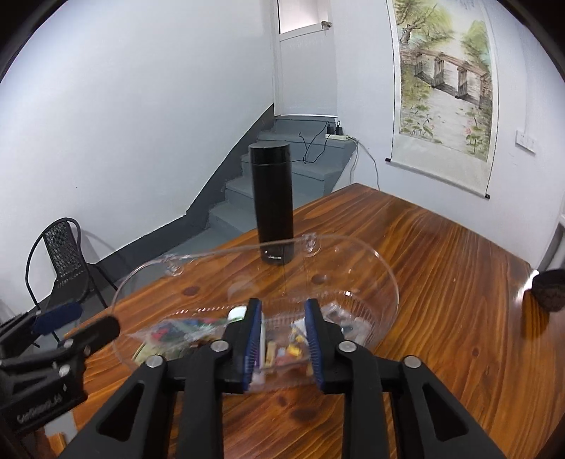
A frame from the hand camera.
- How far off is the spot at pixel (242, 159) from whoever took this picture? Report lengths in centimeters. Just the number.
= 185.5
- Would the spot at pixel (332, 365) be more than 14 centimetres from the camera in this shot? Return a boolean.
= false
- Is the spot at pixel (130, 113) more than 200 centimetres from where the picture was taken? Return a boolean.
= false
- From where this photo was taken, how far away is the spot at pixel (157, 317)? Report lengths in centimeters. Just the number.
= 30.0
